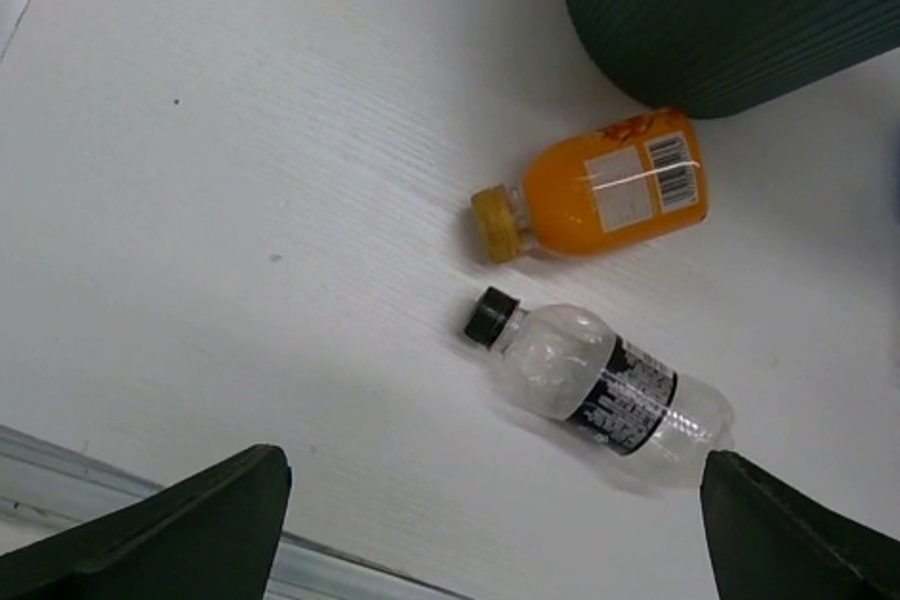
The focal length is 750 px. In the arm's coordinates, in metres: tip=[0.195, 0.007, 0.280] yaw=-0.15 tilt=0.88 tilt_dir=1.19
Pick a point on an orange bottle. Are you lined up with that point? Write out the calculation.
Orange bottle: pixel (614, 187)
Going straight down, the gripper lands at: (380, 395)
Offset right in the image ~ 0.109 m
Offset up in the image ~ 0.104 m
Image right, in the arm's axes = (cos(yaw), sin(yaw)) = (cos(-0.15), sin(-0.15)) = (0.989, -0.149)
Image up, in the arm's axes = (-sin(yaw), cos(yaw)) = (0.149, 0.989)
Move = offset right * image right + offset up * image up = 0.109 * (0.989, -0.149) + 0.104 * (0.149, 0.989) = (0.123, 0.087) m
Goal = tip + move = (0.195, 0.007) + (0.123, 0.087) = (0.318, 0.094) m
Length of the move = sqrt(0.123**2 + 0.087**2) = 0.151 m
Lined up (within 0.02 m)? 0.151 >= 0.02, so no
